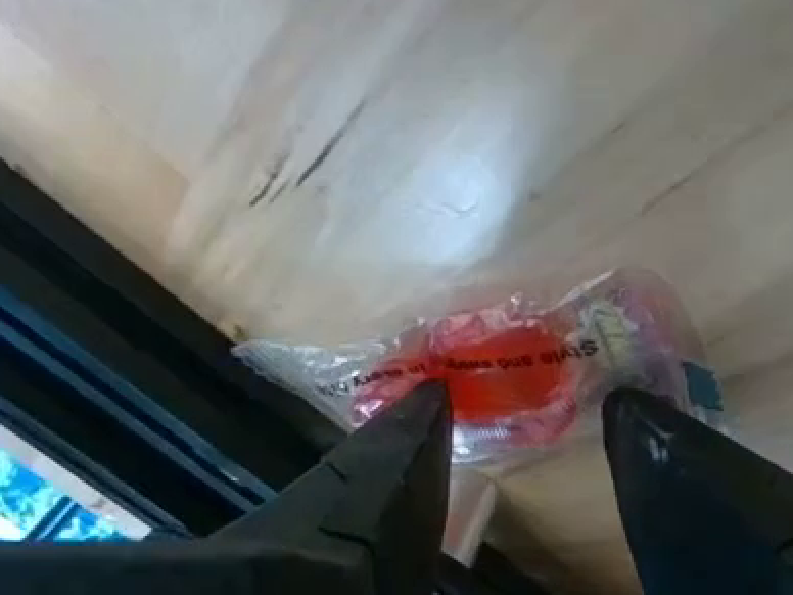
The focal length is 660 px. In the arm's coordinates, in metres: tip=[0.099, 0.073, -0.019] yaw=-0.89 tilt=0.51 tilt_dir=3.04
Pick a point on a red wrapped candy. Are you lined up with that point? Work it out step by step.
Red wrapped candy: at (509, 367)
Where the gripper would land: (546, 409)
Gap right in the image ≈ -0.007 m
Gap up in the image ≈ 0.008 m
Image right, in the arm's axes = (cos(yaw), sin(yaw)) = (cos(-0.89), sin(-0.89)) = (0.629, -0.777)
Image up, in the arm's axes = (-sin(yaw), cos(yaw)) = (0.777, 0.629)
Move = gap right × image right + gap up × image up = -0.007 × (0.629, -0.777) + 0.008 × (0.777, 0.629) = (0.002, 0.010) m
Goal = tip + move = (0.099, 0.073) + (0.002, 0.010) = (0.101, 0.083) m
Length of the move = √(0.002² + 0.010²) = 0.010 m
Lined up (within 0.02 m)? 0.010 < 0.02, so yes
